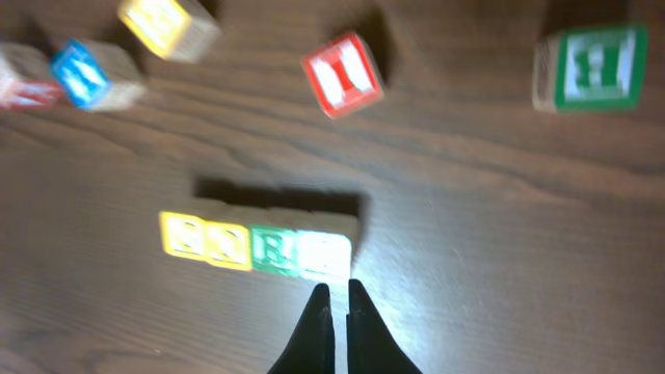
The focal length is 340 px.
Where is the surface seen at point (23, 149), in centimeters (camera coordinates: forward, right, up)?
(26.9, -24.6, 2.9)

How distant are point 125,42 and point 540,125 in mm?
256

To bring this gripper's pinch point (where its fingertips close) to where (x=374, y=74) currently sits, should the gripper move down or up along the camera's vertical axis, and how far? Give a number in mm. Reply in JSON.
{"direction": "up", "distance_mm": 87}

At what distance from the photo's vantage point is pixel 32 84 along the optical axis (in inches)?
8.66

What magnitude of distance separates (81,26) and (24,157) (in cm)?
12.5

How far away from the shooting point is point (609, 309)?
18.7 centimetres

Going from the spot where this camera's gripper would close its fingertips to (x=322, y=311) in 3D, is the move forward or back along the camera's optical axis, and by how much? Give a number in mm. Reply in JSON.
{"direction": "back", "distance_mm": 20}

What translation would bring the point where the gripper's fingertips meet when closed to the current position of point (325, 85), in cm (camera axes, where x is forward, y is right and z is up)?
(6.9, -0.1, 8.3)

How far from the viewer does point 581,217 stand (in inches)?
7.01

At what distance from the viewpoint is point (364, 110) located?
192 millimetres

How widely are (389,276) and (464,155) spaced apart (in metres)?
0.09

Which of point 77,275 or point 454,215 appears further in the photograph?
point 77,275

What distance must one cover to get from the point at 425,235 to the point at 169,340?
0.765 feet

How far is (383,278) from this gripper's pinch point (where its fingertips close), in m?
0.13

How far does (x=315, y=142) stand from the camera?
0.673 ft

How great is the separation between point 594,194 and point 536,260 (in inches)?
1.80

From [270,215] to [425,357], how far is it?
0.14 metres

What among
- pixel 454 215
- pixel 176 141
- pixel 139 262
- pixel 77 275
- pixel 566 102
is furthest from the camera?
pixel 77 275

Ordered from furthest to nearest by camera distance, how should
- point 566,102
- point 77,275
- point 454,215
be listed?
point 77,275, point 454,215, point 566,102

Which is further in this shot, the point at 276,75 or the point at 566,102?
the point at 276,75

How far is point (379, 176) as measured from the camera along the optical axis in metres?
0.20

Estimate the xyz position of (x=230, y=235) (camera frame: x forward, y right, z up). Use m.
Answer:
(0.202, -0.059, -0.030)

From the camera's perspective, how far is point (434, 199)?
19.6cm

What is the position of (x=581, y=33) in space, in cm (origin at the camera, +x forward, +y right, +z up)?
(13.3, 10.1, 6.0)

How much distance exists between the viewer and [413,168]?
0.637 feet

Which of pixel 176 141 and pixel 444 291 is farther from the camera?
pixel 176 141

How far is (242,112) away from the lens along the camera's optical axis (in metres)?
0.21
